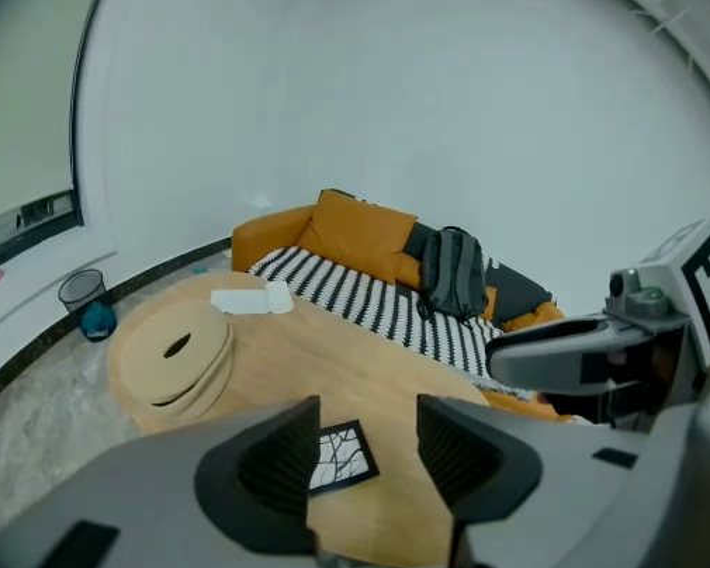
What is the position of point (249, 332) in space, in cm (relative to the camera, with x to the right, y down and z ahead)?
(-25.4, 11.5, 47.6)

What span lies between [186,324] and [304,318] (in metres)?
0.291

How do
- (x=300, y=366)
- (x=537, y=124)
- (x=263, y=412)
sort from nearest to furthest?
1. (x=263, y=412)
2. (x=300, y=366)
3. (x=537, y=124)

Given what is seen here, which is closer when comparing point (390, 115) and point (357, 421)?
point (357, 421)

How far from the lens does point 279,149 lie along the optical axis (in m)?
1.215

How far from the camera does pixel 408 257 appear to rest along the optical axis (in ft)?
3.446

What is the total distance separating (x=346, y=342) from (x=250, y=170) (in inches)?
56.27

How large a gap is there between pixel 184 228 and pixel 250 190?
53.1 centimetres

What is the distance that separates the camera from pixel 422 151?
95.9 cm

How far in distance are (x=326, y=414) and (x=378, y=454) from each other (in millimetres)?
126

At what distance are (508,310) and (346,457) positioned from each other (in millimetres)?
1125

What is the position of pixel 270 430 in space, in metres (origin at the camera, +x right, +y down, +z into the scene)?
(-0.033, 0.057, 0.070)

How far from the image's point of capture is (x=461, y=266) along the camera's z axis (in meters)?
0.942

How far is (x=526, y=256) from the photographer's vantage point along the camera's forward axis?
0.965m

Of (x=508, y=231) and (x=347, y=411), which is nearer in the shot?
(x=347, y=411)

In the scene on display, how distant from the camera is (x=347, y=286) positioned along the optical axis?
2.879ft

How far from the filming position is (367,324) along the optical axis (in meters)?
0.734

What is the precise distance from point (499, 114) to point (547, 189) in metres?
0.446

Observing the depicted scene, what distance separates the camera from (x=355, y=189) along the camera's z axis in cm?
116.2

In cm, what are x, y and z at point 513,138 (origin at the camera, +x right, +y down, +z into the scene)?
(76.6, -72.8, 76.7)

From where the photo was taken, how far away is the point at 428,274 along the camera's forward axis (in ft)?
3.091

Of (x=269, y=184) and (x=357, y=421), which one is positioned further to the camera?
(x=269, y=184)

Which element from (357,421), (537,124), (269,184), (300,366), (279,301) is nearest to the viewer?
(357,421)
